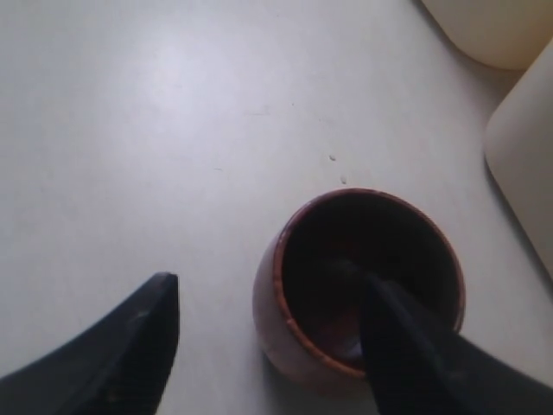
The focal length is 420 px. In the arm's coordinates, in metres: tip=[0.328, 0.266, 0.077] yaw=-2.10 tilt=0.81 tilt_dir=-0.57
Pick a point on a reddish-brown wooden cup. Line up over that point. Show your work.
Reddish-brown wooden cup: pixel (298, 342)
Going straight down, the gripper lands at: (267, 318)
Offset right in the image: about 0.010 m
Offset up in the image: about -0.008 m
Image right, in the arm's axes = (cos(yaw), sin(yaw)) = (cos(-2.10), sin(-2.10)) = (-0.505, -0.863)
Image up, in the arm's axes = (-sin(yaw), cos(yaw)) = (0.863, -0.505)
Move = offset right * image right + offset up * image up = 0.010 * (-0.505, -0.863) + (-0.008) * (0.863, -0.505) = (-0.012, -0.005) m
Target = tip + move = (0.328, 0.266) + (-0.012, -0.005) = (0.316, 0.261) m
Distance to move = sqrt((-0.012)^2 + (-0.005)^2) = 0.013 m
Lined up before moving (within 0.02 m)? 0.013 < 0.02, so yes
